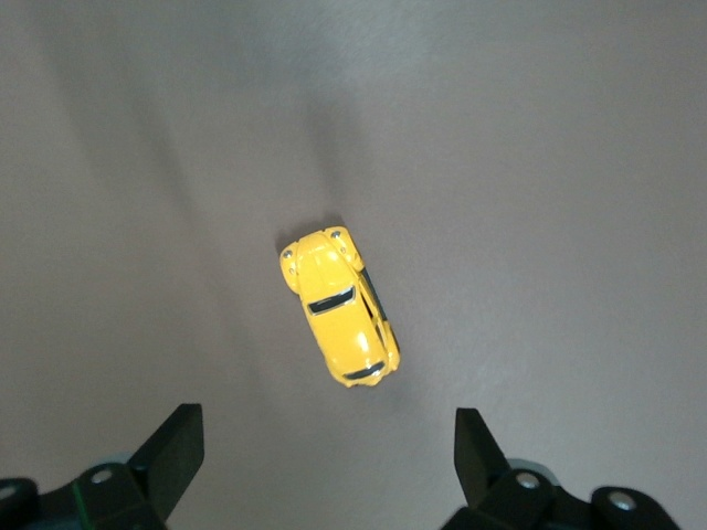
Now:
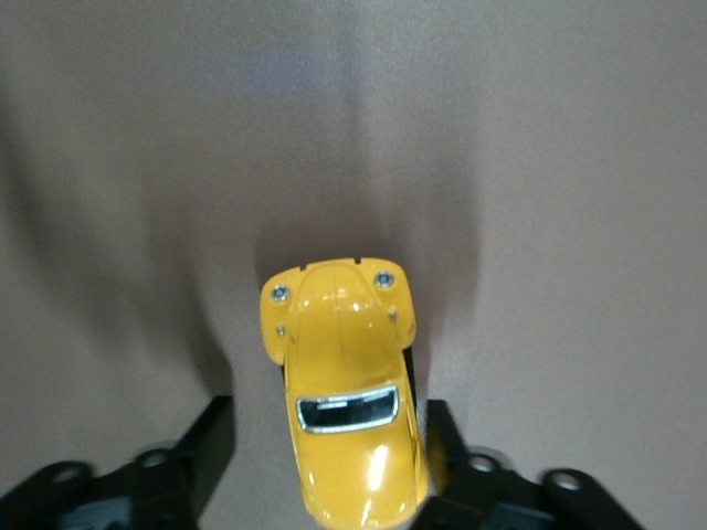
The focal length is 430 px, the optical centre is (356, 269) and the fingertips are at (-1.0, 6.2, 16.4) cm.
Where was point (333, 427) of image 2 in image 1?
[326, 310]
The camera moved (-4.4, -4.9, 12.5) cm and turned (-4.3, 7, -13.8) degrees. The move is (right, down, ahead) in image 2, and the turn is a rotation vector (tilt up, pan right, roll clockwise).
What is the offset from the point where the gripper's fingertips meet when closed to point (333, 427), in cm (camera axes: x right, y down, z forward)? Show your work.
In image 1: (326, 310)
Lens distortion: small
Without the rotation = (326, 310) rotated by (4.3, -7, 13.8) degrees = (268, 263)
Shift in y = 263 - 427 = -164 px
Pixels from centre = 263 - 269 = -6 px
Depth = (focal length · move down - pixels from centre · move ahead) / shift = (430 · (-4.9) - (-6) · 12.5) / (-164) = (-2107 - (-75)) / (-164) = -2032 / (-164) = 12.4 cm
Right of the camera = (x - centre x) · depth / focal length = (333 - 356) · 12.4 / 430 = -0.7 cm
Down from the camera = (y - centre y) · depth / focal length = (427 - 269) · 12.4 / 430 = 4.6 cm
Offset = (right, down, depth) - fingertips = (-0.7, 4.6, 12.4) - (-1.0, 6.2, 16.4) = (0.3, -1.6, -4.0) cm
Between the fingers? no
